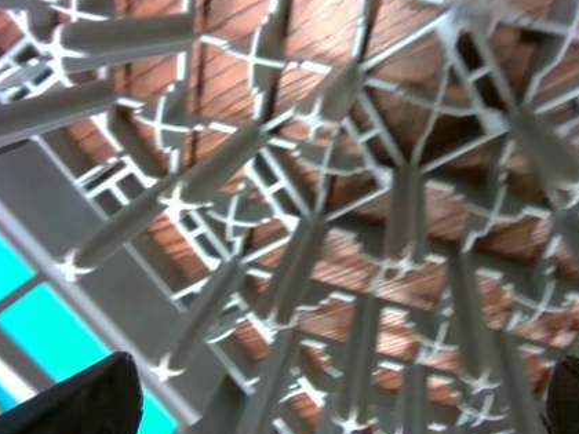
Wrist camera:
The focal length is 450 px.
- Which is closer to where the photo was taken from, point x=498, y=312 or point x=55, y=108?
- Point x=55, y=108
- Say which is more distant from the camera: point x=305, y=201 or point x=246, y=398.
- Point x=246, y=398
- Work out which of point x=543, y=374 and point x=268, y=32 is closer to the camera.
- Point x=268, y=32
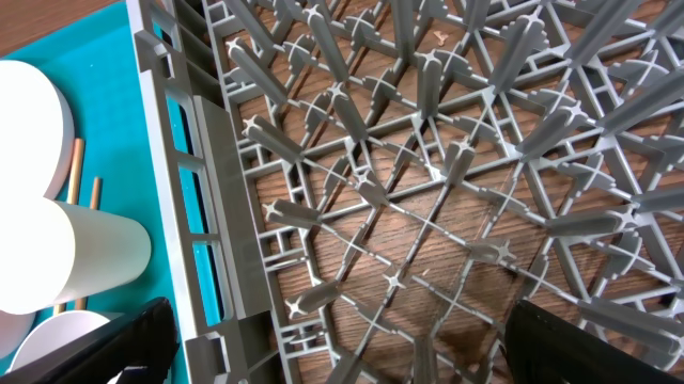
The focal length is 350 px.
- Which is closer to where the photo was taken from, point x=282, y=81 or point x=576, y=301?
- Point x=576, y=301
- Say which is more distant from the camera: point x=118, y=194 or point x=560, y=274.
- Point x=118, y=194
- Work out which of point x=148, y=35 and point x=351, y=28 is closer to the camera.
- Point x=148, y=35
